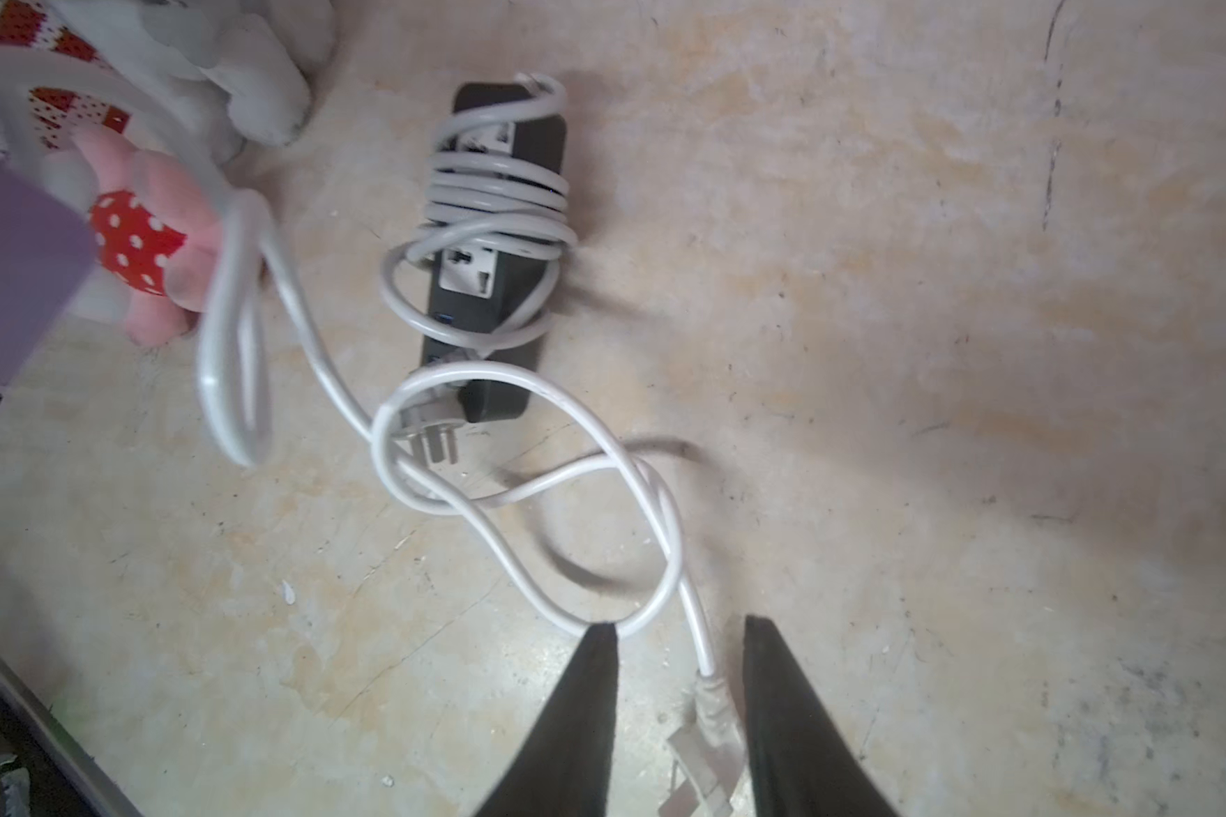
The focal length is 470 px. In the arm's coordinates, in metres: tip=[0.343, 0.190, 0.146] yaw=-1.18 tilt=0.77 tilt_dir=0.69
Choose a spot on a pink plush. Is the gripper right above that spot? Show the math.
Pink plush: pixel (158, 244)
Going straight down, the gripper lands at: (756, 591)
Gap right in the picture ≈ -0.381 m
Gap up in the picture ≈ 0.196 m
Picture right, in the arm's axes = (cos(yaw), sin(yaw)) = (cos(-1.18), sin(-1.18)) = (0.381, -0.925)
Picture up, in the arm's axes = (-sin(yaw), cos(yaw)) = (0.925, 0.381)
Move = gap right · picture right + gap up · picture up = -0.381 · (0.381, -0.925) + 0.196 · (0.925, 0.381) = (0.036, 0.427) m
New position = tip + move = (0.343, 0.190) + (0.036, 0.427) = (0.379, 0.617) m
Distance to move = √(0.036² + 0.427²) = 0.429 m
Lined up (within 0.02 m)? 0.429 ≥ 0.02, so no
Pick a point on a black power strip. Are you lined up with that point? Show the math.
Black power strip: pixel (493, 237)
Going straight down, the gripper lands at: (756, 591)
Gap right in the picture ≈ -0.111 m
Gap up in the picture ≈ 0.151 m
Picture right, in the arm's axes = (cos(yaw), sin(yaw)) = (cos(-1.18), sin(-1.18)) = (0.381, -0.925)
Picture up, in the arm's axes = (-sin(yaw), cos(yaw)) = (0.925, 0.381)
Move = gap right · picture right + gap up · picture up = -0.111 · (0.381, -0.925) + 0.151 · (0.925, 0.381) = (0.097, 0.160) m
New position = tip + move = (0.343, 0.190) + (0.097, 0.160) = (0.440, 0.350) m
Distance to move = √(0.097² + 0.160²) = 0.187 m
Lined up (within 0.02 m)? 0.187 ≥ 0.02, so no
